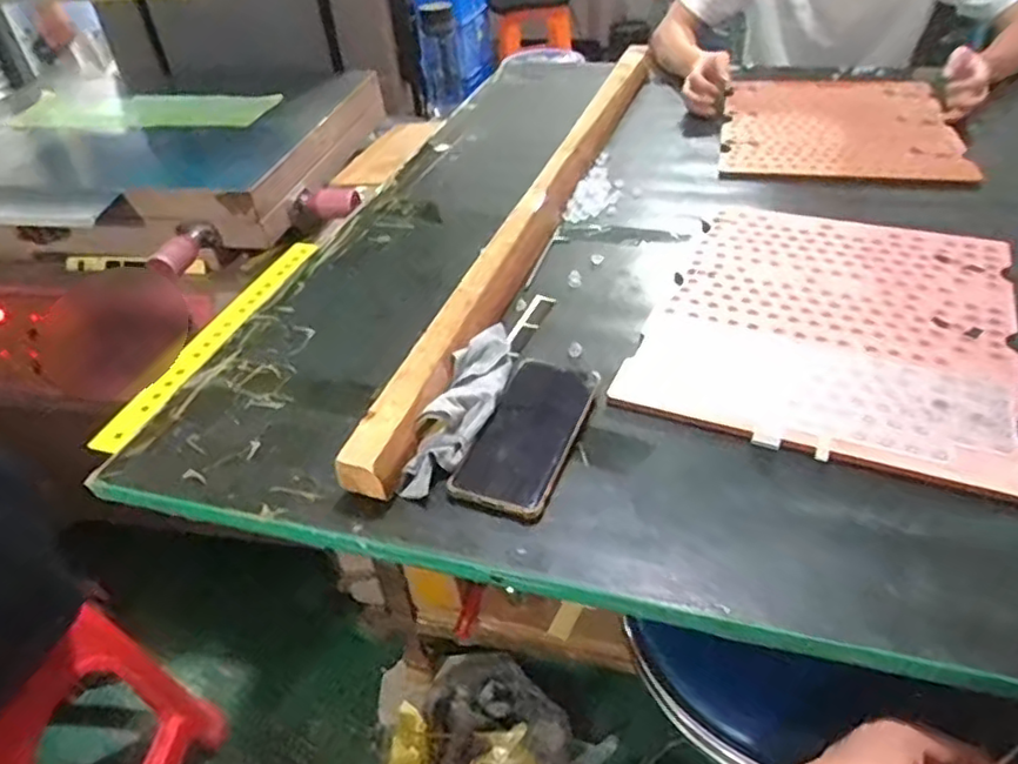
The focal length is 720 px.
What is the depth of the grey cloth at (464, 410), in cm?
62.0
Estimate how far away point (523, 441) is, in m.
0.59
